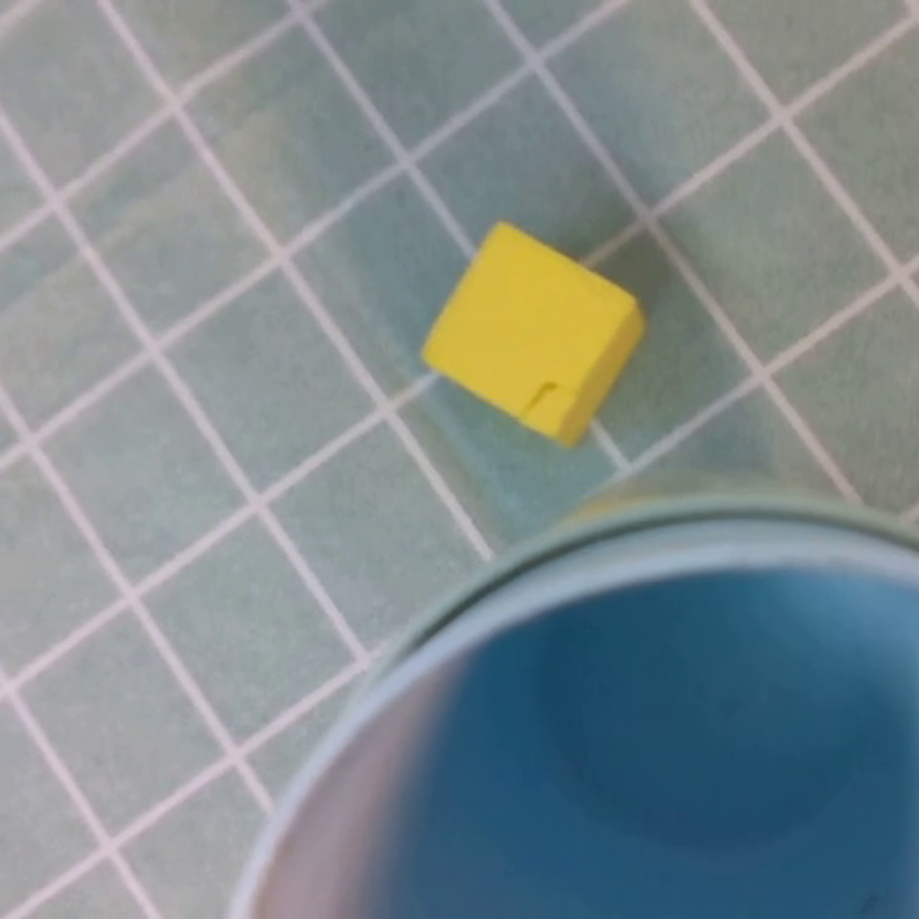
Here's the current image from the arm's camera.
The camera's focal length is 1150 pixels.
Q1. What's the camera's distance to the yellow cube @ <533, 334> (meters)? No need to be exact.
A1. About 0.25 meters

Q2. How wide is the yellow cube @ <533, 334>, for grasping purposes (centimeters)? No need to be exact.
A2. About 4 centimeters

